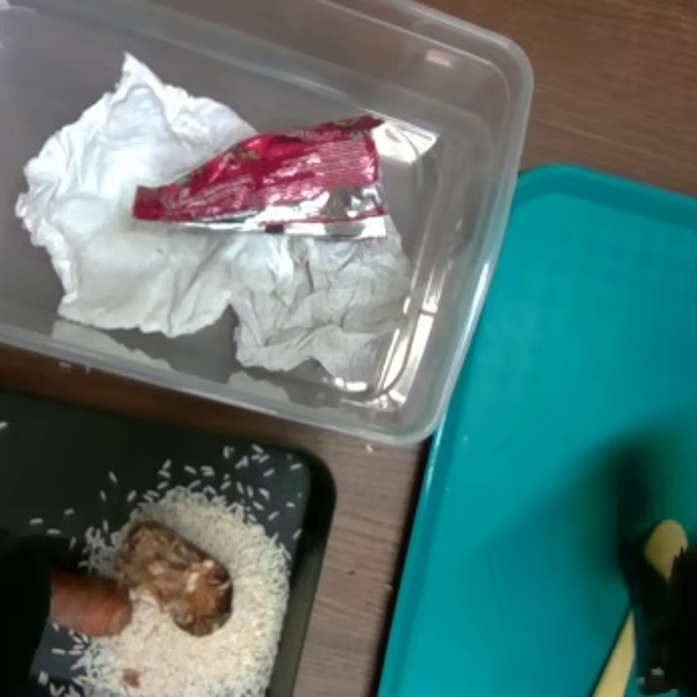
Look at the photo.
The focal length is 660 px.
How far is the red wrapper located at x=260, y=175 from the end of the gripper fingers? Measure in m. The fingertips are 0.257 m from the red wrapper located at x=260, y=175.
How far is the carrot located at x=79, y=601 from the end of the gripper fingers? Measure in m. The fingertips are 0.302 m from the carrot located at x=79, y=601.
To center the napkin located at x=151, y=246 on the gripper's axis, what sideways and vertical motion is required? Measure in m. The sideways and vertical offset from the gripper's axis to the napkin located at x=151, y=246 is 0.108 m to the left and 0.033 m down.
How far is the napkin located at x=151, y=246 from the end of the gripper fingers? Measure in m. The fingertips are 0.276 m from the napkin located at x=151, y=246.
